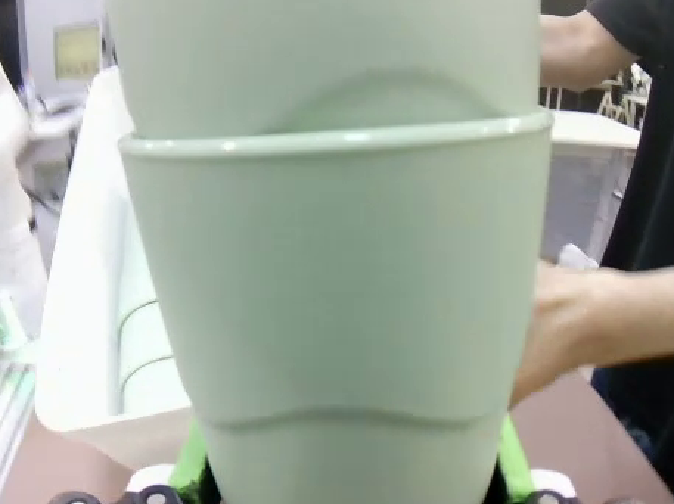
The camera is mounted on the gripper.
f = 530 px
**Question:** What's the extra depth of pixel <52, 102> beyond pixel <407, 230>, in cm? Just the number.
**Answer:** 273.4

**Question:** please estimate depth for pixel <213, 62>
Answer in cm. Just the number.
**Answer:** 6.1

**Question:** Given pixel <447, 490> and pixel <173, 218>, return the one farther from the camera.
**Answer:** pixel <447, 490>

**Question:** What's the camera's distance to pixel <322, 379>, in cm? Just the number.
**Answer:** 7.6

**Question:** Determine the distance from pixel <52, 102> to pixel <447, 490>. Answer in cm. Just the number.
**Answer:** 335.7

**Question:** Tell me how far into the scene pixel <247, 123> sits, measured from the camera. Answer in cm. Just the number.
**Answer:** 6.4

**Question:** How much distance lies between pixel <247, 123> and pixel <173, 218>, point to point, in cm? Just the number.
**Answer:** 1.8

